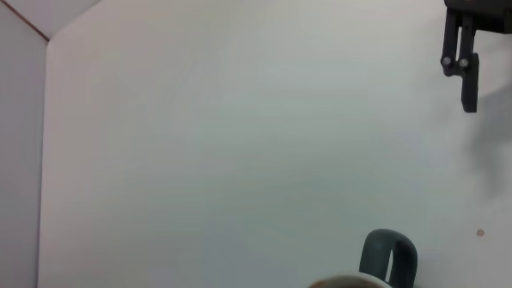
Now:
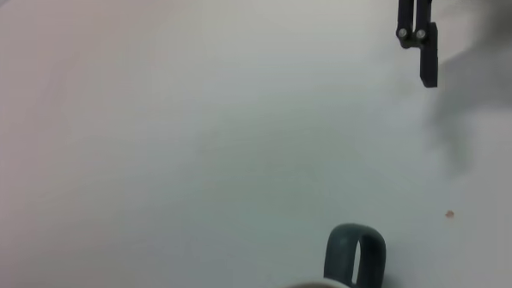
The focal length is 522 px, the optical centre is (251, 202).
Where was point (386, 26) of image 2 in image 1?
[430, 59]
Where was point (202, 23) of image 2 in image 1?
[256, 48]
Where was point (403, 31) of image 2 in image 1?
[447, 59]
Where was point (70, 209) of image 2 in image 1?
[118, 208]
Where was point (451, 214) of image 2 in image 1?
[482, 233]
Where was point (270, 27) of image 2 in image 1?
[320, 55]
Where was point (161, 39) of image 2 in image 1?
[217, 60]
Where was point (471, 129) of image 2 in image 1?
[505, 156]
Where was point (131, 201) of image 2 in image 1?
[177, 204]
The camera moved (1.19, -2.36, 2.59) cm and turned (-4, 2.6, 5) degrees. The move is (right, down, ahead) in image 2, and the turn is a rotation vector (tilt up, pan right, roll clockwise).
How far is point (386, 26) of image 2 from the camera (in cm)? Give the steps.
Same point in image 1: (430, 59)
Lens distortion: small
Corrected for the turn = (430, 59) rotated by (4, -2.6, -5) degrees = (393, 7)
Disparity in y = 7 − 26 = -19 px
Pixels from centre = 7 − 202 = -195 px
Depth = (focal length × move down − pixels from centre × move ahead) / disparity = (522 × (-2.36) − (-195) × 2.59) / (-19) = (-1231.92 − (-505.05)) / (-19) = -726.87 / (-19) = 38.3 cm
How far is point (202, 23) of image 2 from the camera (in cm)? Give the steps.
Same point in image 1: (256, 48)
Lens distortion: small
Corrected for the turn = (256, 48) rotated by (4, -2.6, -5) degrees = (217, 9)
Disparity in x = 217 − 202 = 15 px
Pixels from centre = 217 − 251 = -34 px
Depth = (focal length × move right − pixels from centre × move ahead) / disparity = (522 × 1.19 − (-34) × 2.59) / 15 = (621.18 − (-88.06)) / 15 = 709.24 / 15 = 47.3 cm
